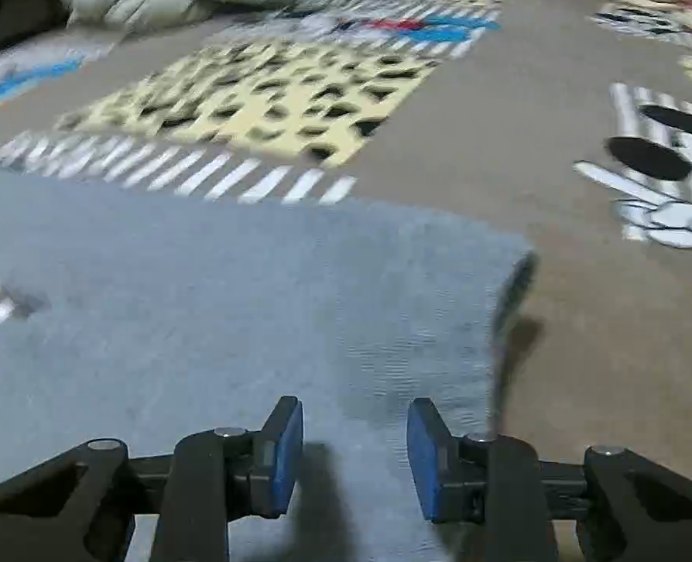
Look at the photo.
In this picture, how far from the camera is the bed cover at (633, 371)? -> about 22.1 cm
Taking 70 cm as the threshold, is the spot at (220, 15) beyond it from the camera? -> yes
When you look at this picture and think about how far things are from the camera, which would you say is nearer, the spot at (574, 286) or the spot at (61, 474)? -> the spot at (61, 474)
